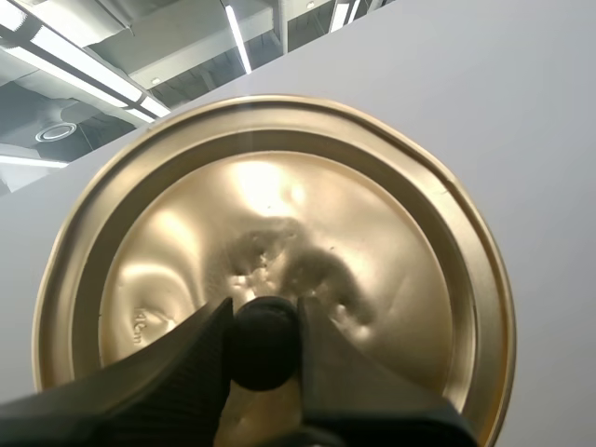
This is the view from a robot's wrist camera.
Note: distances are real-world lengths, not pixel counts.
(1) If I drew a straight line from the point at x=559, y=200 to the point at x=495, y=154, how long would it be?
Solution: 0.077 m
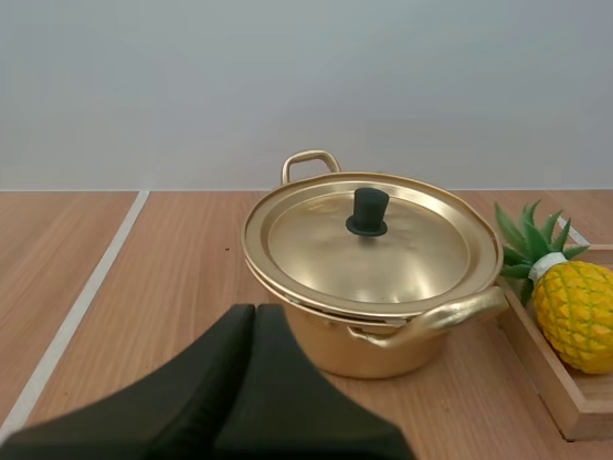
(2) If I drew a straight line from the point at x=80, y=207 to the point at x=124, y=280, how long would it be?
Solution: 0.149 m
